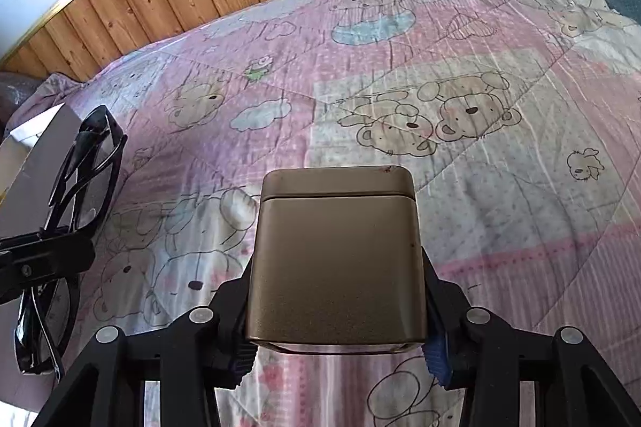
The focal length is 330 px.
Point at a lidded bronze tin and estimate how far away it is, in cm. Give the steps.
Position in the image: (334, 257)
Opposite edges: (252, 260), (423, 260)
Size in the image = 423 - 252 = 171 px
True size ≈ 4.8 cm
Distance from the camera = focal length · true size / size in the image = 330 · 4.8 / 171 = 9.3 cm
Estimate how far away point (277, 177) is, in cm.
10.0
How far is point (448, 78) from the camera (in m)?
0.293
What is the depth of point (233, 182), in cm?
27.8
